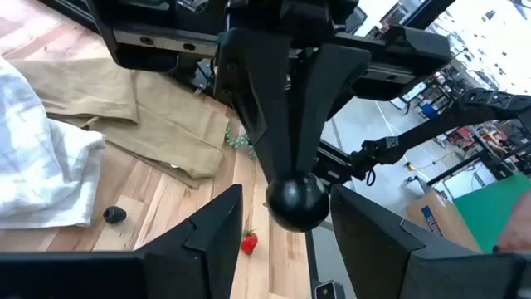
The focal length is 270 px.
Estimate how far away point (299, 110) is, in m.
0.131
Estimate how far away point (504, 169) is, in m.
3.380
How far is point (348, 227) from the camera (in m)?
0.089
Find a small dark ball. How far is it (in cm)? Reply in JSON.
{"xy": [295, 194], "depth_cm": 10.1}
